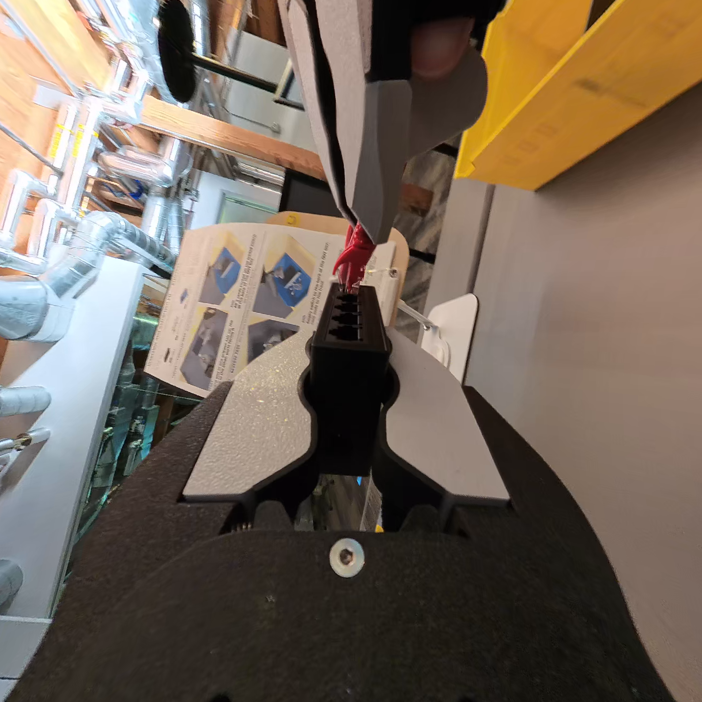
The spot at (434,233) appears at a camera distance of 107 inches.
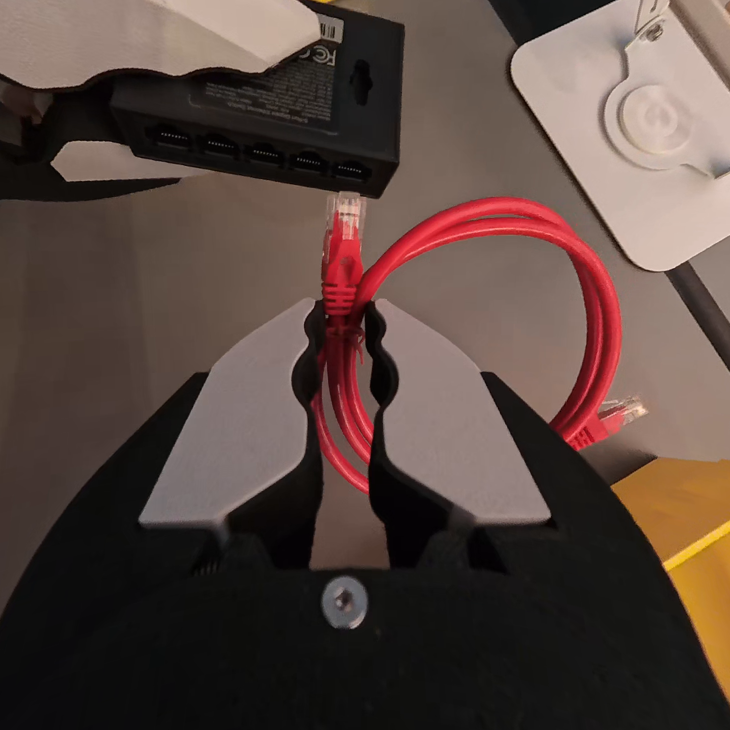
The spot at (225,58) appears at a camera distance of 4 inches.
